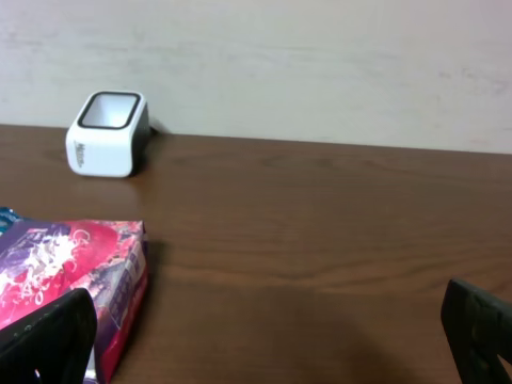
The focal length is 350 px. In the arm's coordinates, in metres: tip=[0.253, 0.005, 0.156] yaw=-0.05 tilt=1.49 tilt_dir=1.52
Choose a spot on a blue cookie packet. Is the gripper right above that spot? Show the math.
Blue cookie packet: pixel (4, 217)
Going straight down, the gripper lands: below the image
Gap right in the image ≈ -0.250 m
Gap up in the image ≈ 0.214 m
Image right, in the arm's axes = (cos(yaw), sin(yaw)) = (cos(-0.05), sin(-0.05)) = (0.999, -0.050)
Image up, in the arm's axes = (-sin(yaw), cos(yaw)) = (0.050, 0.999)
Move = gap right × image right + gap up × image up = -0.250 × (0.999, -0.050) + 0.214 × (0.050, 0.999) = (-0.239, 0.226) m
Goal = tip + move = (0.253, 0.005) + (-0.239, 0.226) = (0.014, 0.231) m
Length of the move = √((-0.239)² + 0.226²) = 0.329 m
Lined up (within 0.02 m)? 0.329 ≥ 0.02, so no
